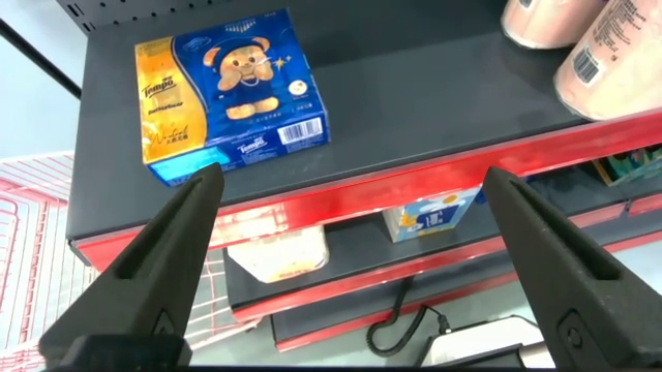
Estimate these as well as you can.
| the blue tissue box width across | 16 cm |
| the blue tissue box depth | 30 cm |
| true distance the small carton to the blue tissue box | 45 cm |
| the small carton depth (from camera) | 62 cm |
